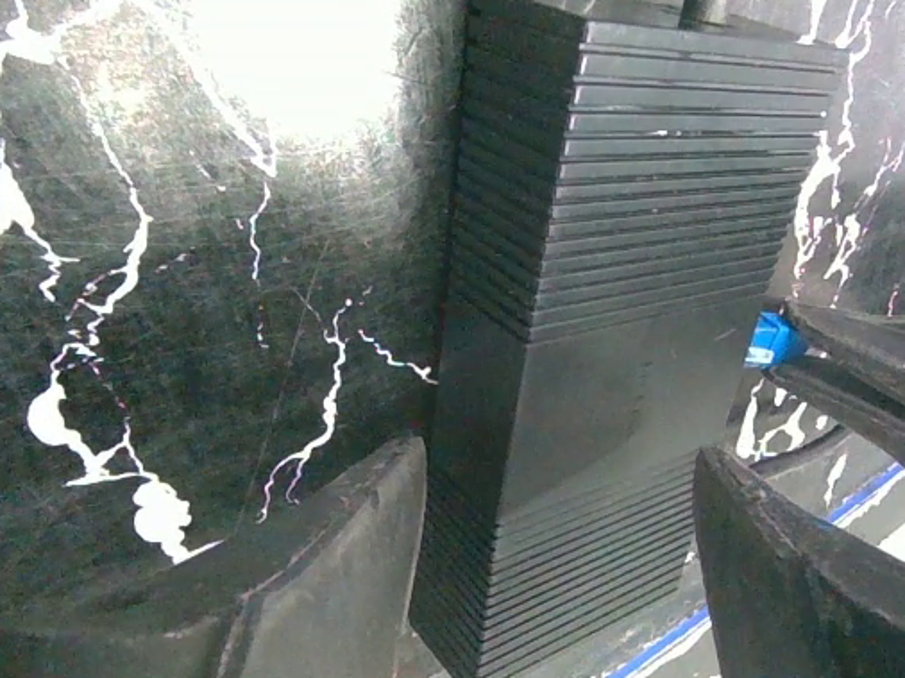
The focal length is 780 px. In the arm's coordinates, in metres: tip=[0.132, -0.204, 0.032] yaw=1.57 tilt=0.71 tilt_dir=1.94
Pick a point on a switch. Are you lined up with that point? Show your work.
Switch: at (610, 378)
Where the gripper would land, going straight down: (555, 458)
Offset right in the image ≈ 0.012 m
Offset up in the image ≈ 0.015 m
Image right, in the arm's axes = (cos(yaw), sin(yaw)) = (cos(1.57), sin(1.57)) = (0.001, 1.000)
Image up, in the arm's axes = (-sin(yaw), cos(yaw)) = (-1.000, 0.001)
Move = offset right × image right + offset up × image up = 0.012 × (0.001, 1.000) + 0.015 × (-1.000, 0.001) = (-0.015, 0.012) m
Target = tip + move = (0.132, -0.204) + (-0.015, 0.012) = (0.117, -0.192) m
Distance to move = √((-0.015)² + 0.012²) = 0.019 m
Lined up (within 0.02 m)? 0.019 < 0.02, so yes
